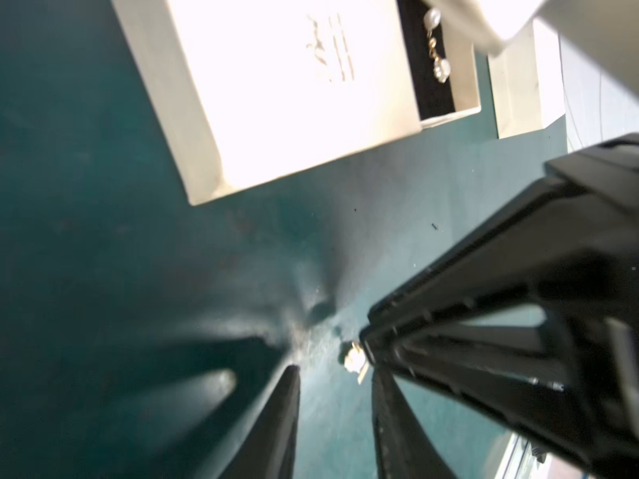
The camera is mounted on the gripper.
In this image, the depth of the held earring seen at (354,360) is roughly 4.8 in.
The cream jewelry box seen at (289,82) appears at a camera distance of 2.5 in.
When the surface at (288,196) and the surface at (85,265) are compared by camera distance, the farther is the surface at (288,196).
